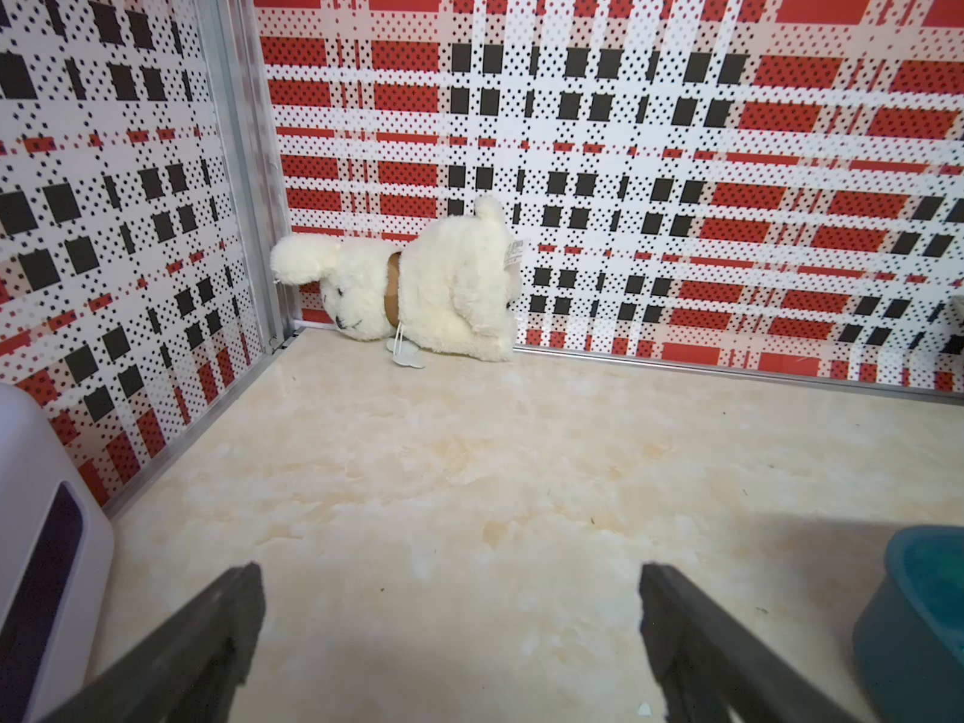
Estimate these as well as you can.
Q1. Up-down offset from the TCP line to the dark teal storage box at column 920, row 669, per the wrist camera?
a: down by 0.10 m
b: up by 0.10 m
A1. a

Q2. If I wanted my jaws lined up with the dark teal storage box at column 920, row 669, how far would I slide sideways?
a: left by 0.20 m
b: right by 0.20 m
A2. b

